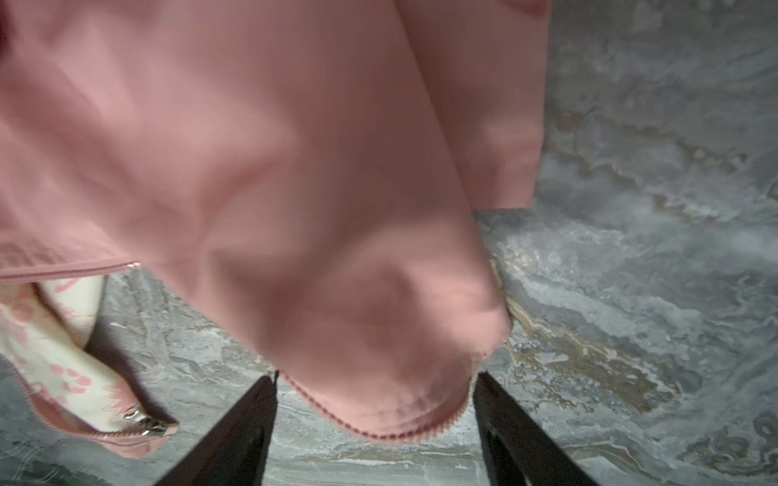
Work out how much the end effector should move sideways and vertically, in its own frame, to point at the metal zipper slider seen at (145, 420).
21.1 centimeters left, 16.9 centimeters down.
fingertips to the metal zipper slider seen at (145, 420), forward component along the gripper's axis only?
Approximately 9.4 centimeters.
